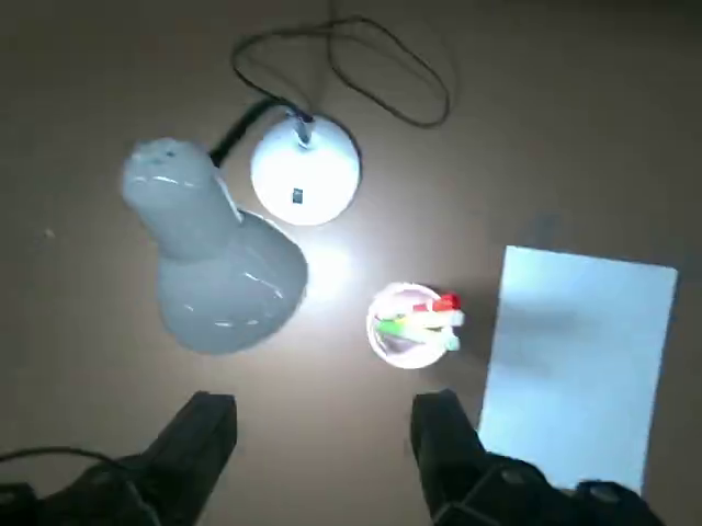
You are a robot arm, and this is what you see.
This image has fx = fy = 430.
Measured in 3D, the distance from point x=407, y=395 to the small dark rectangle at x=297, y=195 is 29 cm.
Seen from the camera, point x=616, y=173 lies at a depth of 53 cm.
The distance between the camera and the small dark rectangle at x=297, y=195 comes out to 52 cm.
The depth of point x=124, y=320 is 56 cm.
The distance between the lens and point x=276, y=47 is 55 cm.
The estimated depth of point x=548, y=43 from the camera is 53 cm.
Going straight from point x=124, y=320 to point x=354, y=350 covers 31 cm.
